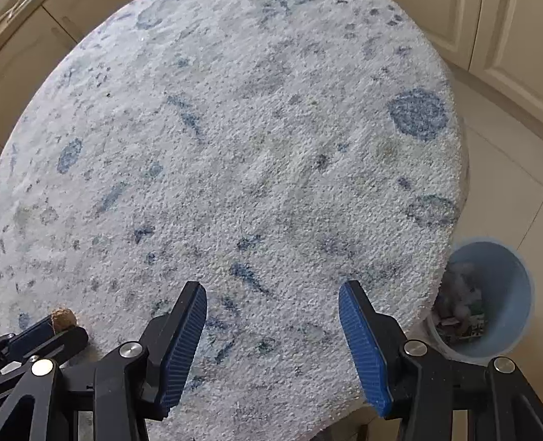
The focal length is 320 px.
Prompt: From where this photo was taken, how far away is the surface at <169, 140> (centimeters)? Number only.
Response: 22.3

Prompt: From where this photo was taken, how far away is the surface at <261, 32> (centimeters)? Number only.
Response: 23.6

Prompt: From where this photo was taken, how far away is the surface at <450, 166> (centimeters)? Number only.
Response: 15.4

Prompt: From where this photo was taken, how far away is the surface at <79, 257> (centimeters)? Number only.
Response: 21.5

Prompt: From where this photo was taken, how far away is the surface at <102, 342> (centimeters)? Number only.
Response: 18.4

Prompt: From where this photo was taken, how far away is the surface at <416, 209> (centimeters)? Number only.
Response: 15.3

